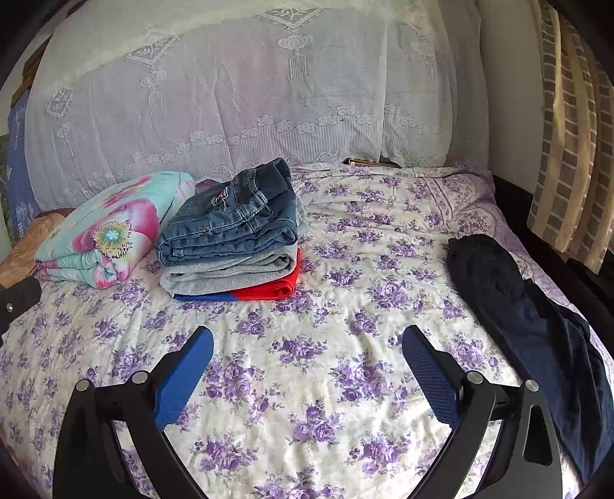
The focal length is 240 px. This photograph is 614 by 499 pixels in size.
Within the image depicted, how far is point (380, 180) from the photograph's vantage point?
602mm

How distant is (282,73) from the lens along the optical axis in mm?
499

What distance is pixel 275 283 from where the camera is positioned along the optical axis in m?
0.360

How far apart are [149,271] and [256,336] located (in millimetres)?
292

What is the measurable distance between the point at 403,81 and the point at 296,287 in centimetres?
64.2

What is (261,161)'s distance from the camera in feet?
2.119

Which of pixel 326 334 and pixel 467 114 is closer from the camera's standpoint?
pixel 326 334

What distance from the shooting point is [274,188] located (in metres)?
0.328

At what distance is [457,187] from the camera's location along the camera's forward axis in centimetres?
57.1

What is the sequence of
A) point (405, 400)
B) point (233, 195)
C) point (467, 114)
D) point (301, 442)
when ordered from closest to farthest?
point (301, 442), point (405, 400), point (233, 195), point (467, 114)

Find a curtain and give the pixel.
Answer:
(571, 127)

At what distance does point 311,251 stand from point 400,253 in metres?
0.194

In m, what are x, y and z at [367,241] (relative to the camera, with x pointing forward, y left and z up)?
(0.507, -0.130, 0.045)

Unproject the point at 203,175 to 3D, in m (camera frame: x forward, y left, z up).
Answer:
(0.673, 0.338, 0.277)

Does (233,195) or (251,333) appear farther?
(233,195)

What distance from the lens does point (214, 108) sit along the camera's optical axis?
0.547 metres

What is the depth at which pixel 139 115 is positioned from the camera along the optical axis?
0.495m

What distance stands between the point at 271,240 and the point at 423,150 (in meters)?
0.589
